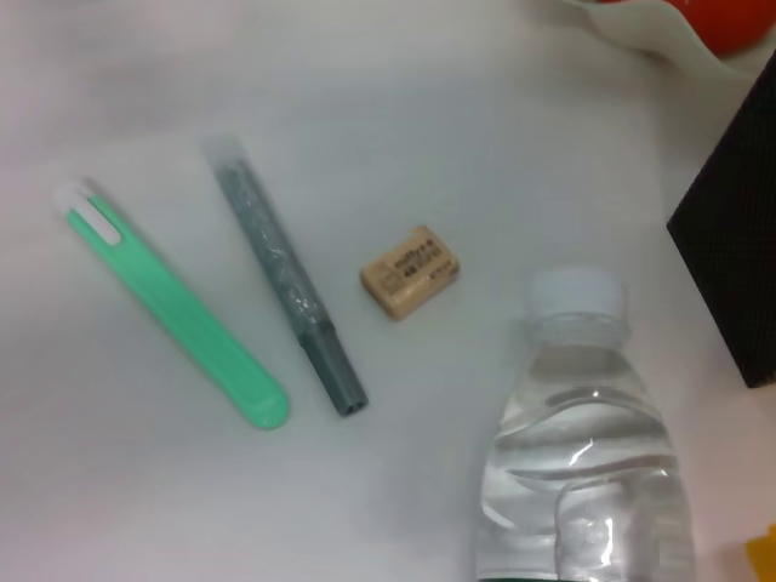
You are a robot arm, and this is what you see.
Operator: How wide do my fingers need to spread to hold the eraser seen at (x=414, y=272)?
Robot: 22 mm or so.
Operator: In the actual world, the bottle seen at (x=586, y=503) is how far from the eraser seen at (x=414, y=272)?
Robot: It comes to 105 mm.
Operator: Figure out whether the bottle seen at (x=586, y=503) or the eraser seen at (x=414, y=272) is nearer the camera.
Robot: Should be the bottle.
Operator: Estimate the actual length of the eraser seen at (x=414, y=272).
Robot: Roughly 32 mm at its longest.
